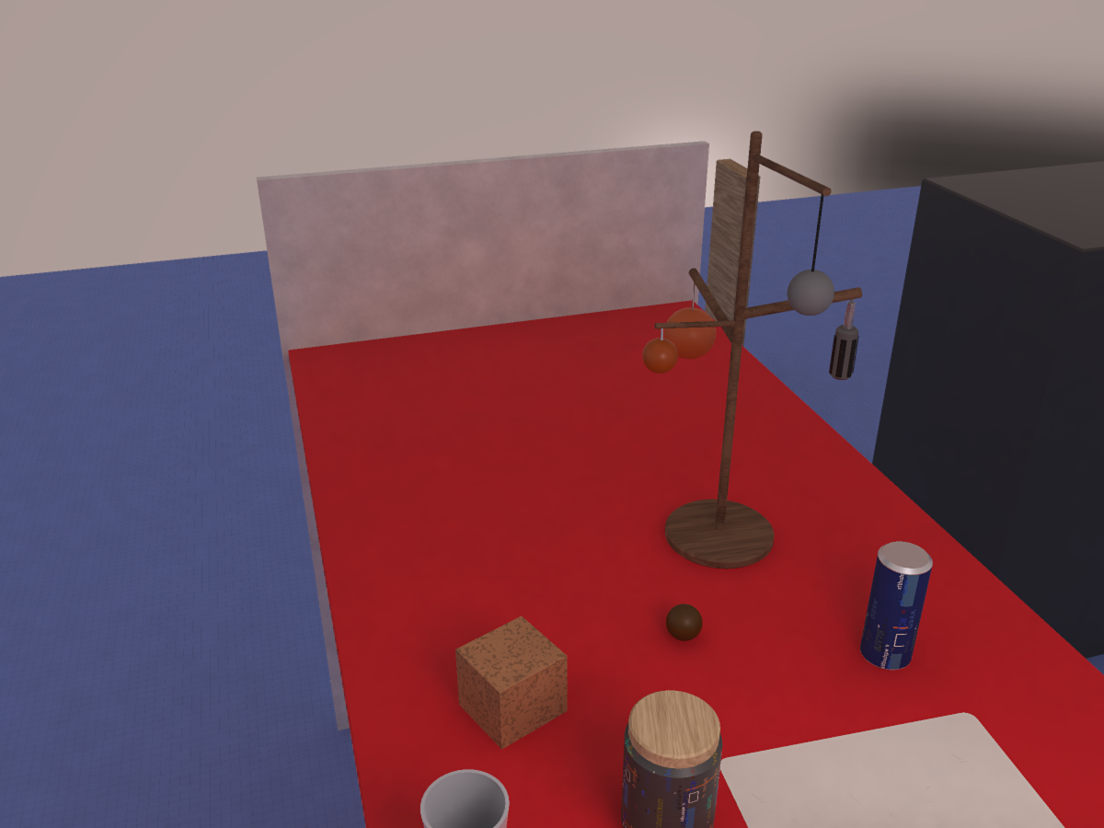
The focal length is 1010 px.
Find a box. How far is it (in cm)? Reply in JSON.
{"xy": [511, 681], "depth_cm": 94.6}
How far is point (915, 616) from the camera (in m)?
1.027
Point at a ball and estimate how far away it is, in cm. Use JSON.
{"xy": [684, 622], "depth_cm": 108.1}
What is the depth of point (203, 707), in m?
2.259
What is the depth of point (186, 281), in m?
4.527
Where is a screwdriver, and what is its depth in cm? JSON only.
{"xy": [845, 347], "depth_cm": 115.3}
